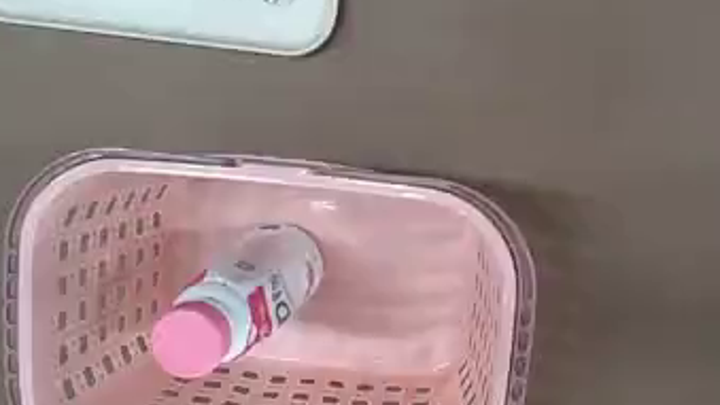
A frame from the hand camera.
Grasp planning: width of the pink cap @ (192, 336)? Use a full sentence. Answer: The width of the pink cap @ (192, 336) is 1.7 inches.
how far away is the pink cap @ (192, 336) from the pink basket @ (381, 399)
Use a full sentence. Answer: The Euclidean distance from the pink basket @ (381, 399) to the pink cap @ (192, 336) measures 8.1 inches.
